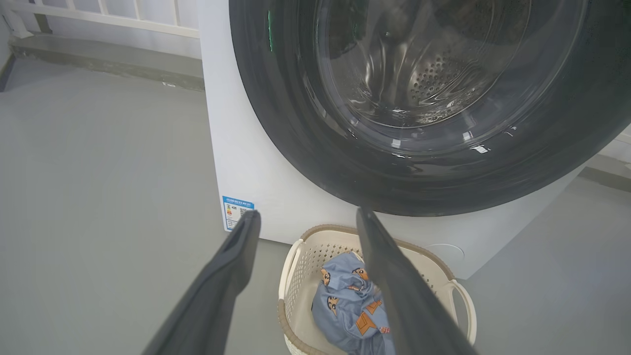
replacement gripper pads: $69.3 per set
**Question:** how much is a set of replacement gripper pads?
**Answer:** $69.3

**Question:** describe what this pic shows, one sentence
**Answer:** A gripper's two dark fingers point toward a laundry basket with blue patterned cloth in it, in front of a white front-load washing machine on a grey floor.

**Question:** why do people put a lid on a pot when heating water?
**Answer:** It traps heat so the water boils faster.

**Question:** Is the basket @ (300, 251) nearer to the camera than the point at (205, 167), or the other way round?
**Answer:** basket @ (300, 251)

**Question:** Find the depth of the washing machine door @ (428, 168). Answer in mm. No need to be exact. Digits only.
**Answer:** 364

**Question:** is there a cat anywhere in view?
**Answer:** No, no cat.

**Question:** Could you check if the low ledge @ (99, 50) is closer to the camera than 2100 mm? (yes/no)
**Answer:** yes

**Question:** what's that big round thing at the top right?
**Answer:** A washing machine door

